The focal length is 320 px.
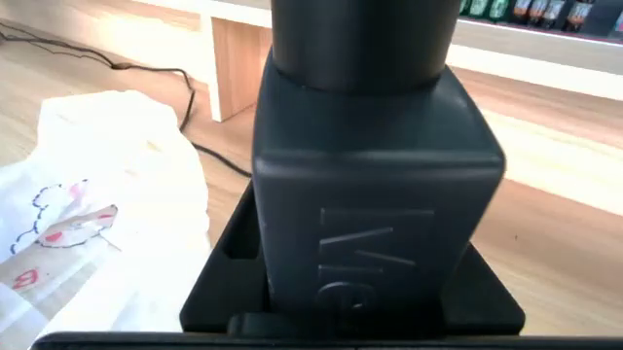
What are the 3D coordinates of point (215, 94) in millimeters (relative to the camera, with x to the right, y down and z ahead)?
(-143, -121, 478)

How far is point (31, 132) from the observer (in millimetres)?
456

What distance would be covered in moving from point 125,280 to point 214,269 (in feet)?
0.83

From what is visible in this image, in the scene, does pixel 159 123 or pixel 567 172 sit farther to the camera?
pixel 567 172

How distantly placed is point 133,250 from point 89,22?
2.279 ft

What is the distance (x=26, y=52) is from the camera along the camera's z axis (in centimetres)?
71.1

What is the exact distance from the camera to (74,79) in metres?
0.62

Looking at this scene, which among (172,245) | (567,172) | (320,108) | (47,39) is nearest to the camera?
(320,108)

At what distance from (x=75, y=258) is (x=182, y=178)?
0.387 ft

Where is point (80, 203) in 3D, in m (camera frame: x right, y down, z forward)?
(-0.234, 0.029, 0.321)

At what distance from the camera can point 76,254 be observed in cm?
29.3

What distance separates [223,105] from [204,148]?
0.09m

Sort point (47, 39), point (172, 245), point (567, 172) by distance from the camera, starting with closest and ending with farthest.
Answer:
point (172, 245) → point (567, 172) → point (47, 39)

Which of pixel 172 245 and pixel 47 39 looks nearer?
pixel 172 245

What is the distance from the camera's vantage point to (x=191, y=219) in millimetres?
300

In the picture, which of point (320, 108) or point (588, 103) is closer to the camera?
point (320, 108)

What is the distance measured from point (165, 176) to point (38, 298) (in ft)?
0.46

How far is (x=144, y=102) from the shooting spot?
12.40 inches

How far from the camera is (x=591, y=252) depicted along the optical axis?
337 millimetres

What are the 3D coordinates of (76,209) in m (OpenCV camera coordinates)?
(-0.237, 0.035, 0.319)

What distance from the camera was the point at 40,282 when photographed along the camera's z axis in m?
0.27

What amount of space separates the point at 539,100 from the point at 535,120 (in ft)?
0.07

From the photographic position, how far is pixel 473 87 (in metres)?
0.38
